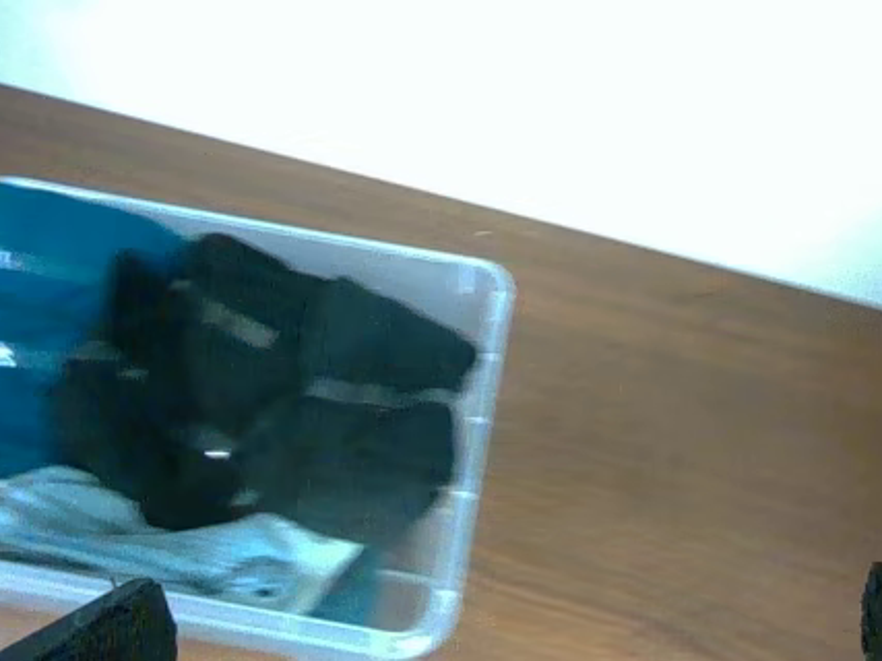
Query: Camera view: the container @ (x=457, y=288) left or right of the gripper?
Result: Left
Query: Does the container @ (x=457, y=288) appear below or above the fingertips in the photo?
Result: Above
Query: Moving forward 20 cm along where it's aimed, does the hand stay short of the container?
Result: Yes
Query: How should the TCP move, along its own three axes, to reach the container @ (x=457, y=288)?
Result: Left: 2.7 cm, then down: 8.1 cm, then forward: 40.6 cm
